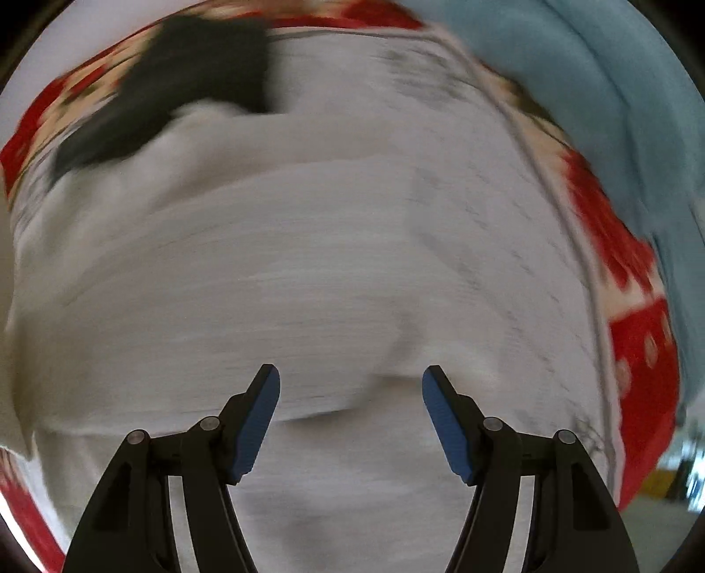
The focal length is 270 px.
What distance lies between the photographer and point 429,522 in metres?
0.114

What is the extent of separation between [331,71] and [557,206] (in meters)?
0.238

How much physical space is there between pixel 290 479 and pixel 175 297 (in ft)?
0.377

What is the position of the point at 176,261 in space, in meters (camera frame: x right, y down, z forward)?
(-0.098, -0.022, 0.129)

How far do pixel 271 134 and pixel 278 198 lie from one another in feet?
0.183

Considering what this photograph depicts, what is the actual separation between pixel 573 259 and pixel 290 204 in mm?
226

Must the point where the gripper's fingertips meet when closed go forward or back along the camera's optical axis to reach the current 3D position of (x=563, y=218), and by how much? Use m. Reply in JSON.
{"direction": "forward", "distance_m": 0.049}

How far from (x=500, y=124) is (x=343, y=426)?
29.2 centimetres

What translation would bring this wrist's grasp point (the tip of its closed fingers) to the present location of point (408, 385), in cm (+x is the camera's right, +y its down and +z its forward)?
(2.9, 0.7, 0.1)

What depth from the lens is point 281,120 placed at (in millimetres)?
154

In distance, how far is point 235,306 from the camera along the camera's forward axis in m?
0.128

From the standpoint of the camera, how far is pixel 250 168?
5.83 inches

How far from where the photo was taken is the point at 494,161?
17.5cm

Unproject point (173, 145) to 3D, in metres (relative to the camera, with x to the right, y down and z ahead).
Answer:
(-0.132, -0.115, 0.145)

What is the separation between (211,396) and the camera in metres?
0.118

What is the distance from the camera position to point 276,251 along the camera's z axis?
0.136 m

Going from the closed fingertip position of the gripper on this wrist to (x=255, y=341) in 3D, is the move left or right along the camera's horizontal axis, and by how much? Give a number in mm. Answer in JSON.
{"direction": "left", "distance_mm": 47}

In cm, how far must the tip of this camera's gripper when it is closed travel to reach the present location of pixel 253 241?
8.5

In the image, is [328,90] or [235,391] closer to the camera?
[235,391]

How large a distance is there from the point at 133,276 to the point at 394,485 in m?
0.195

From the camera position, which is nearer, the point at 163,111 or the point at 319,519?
the point at 319,519

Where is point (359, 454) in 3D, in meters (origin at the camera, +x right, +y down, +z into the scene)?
(0.005, 0.079, 0.120)

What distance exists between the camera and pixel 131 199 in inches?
5.32

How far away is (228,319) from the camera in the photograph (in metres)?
0.127
